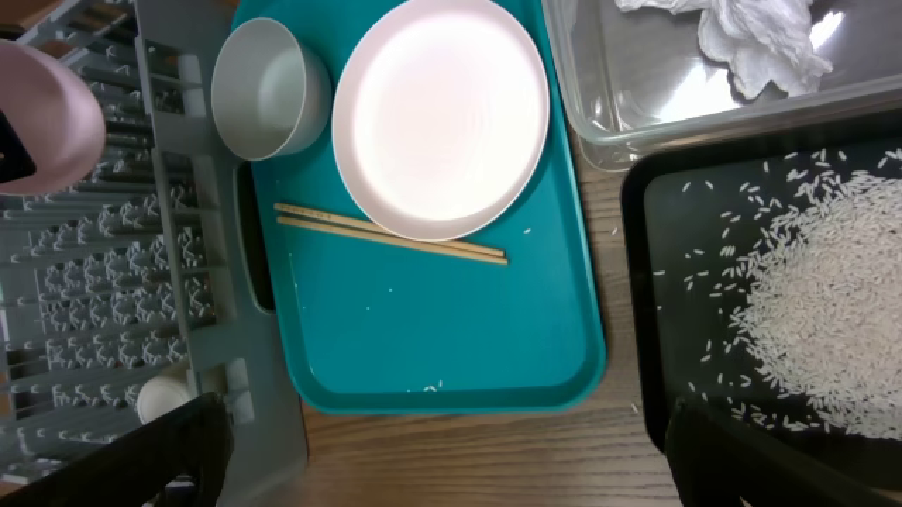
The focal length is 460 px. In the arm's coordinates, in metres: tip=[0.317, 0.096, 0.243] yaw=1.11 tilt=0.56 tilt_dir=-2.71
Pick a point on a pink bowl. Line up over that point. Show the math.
Pink bowl: pixel (48, 103)
Where the gripper would land: (605, 275)
Offset right in the picture ≈ -0.337 m
Offset up in the picture ≈ 0.114 m
Picture right, in the arm's axes = (cos(yaw), sin(yaw)) = (cos(1.11), sin(1.11)) = (0.445, 0.896)
Picture up, in the arm's axes = (-sin(yaw), cos(yaw)) = (-0.896, 0.445)
Move = offset right * picture right + offset up * picture up = -0.337 * (0.445, 0.896) + 0.114 * (-0.896, 0.445) = (-0.252, -0.251) m
Goal = tip + move = (0.317, 0.096) + (-0.252, -0.251) = (0.065, -0.155) m
Length of the move = sqrt((-0.252)^2 + (-0.251)^2) = 0.356 m
Lined up before moving (within 0.02 m)? 0.356 >= 0.02, so no
